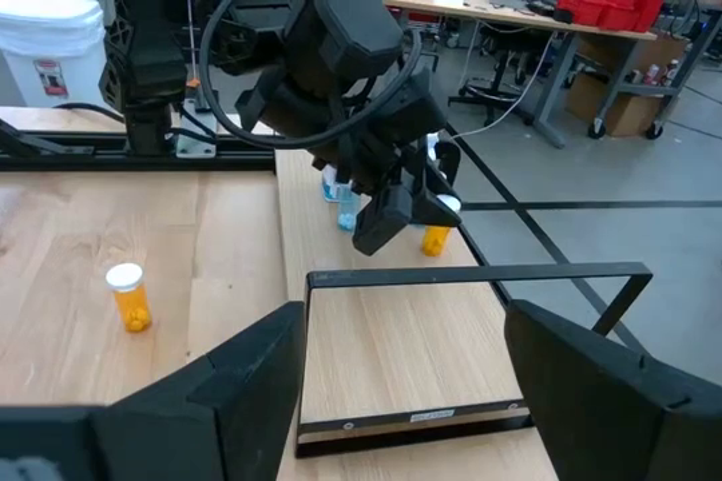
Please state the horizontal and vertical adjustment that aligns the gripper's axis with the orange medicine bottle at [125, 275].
20.2 cm to the left / 9.1 cm down
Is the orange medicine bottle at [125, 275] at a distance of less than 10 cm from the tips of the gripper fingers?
No
